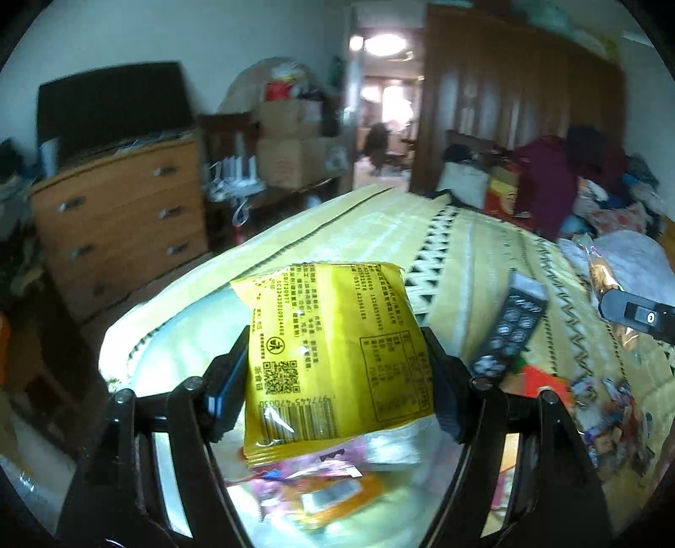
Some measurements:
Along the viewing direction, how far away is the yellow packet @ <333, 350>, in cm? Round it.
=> 9 cm
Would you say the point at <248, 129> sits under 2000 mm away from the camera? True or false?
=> true
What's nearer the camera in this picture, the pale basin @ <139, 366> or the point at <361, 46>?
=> the pale basin @ <139, 366>
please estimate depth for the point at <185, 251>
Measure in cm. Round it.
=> 107 cm
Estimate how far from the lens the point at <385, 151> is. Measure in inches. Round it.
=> 128 in
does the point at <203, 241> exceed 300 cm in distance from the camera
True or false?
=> false
